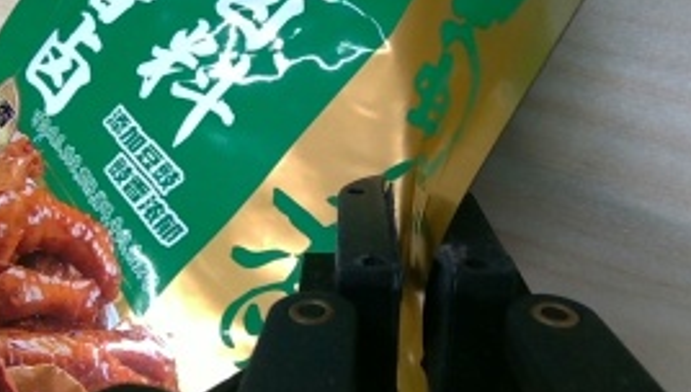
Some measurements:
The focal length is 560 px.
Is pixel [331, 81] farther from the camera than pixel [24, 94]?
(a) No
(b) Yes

(a)

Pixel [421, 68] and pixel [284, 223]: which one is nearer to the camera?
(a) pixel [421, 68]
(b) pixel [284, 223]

(a)

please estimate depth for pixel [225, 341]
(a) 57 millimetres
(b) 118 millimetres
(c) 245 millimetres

(b)

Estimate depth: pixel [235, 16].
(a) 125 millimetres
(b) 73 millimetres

(a)

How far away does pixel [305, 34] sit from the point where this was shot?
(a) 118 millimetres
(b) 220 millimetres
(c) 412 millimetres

(a)

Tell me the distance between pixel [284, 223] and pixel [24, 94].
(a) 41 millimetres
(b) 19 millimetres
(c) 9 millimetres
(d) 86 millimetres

(d)

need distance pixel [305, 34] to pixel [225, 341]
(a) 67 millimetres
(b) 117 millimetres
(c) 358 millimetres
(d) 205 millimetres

(a)

